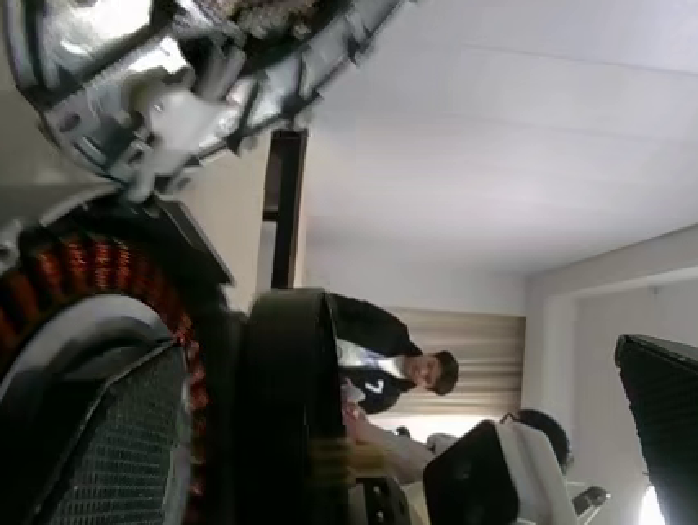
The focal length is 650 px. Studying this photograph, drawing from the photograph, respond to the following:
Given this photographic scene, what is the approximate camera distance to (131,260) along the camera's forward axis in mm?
115

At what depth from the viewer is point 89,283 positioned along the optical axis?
0.332ft

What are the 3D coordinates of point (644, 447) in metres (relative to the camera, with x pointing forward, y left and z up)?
(0.098, -0.047, -0.029)

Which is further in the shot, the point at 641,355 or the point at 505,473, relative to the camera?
the point at 505,473

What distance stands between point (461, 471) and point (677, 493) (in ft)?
0.46

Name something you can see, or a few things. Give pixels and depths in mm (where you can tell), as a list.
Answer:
- housing (64, 394): 75 mm
- edge-on rotor (293, 460)

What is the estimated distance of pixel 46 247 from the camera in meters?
0.09

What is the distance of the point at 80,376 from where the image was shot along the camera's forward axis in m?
0.08

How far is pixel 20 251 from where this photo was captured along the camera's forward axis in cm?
8.8

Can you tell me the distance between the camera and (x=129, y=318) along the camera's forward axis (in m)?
0.11

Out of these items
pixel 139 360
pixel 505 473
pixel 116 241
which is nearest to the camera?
pixel 139 360

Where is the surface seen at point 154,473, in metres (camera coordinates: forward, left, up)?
(0.087, 0.027, -0.029)

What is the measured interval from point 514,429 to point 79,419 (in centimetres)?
18.1

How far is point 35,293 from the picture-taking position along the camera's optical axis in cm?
8.8

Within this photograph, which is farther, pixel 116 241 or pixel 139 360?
pixel 116 241

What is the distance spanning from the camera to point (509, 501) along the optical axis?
0.20 metres

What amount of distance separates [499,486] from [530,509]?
0.47 inches
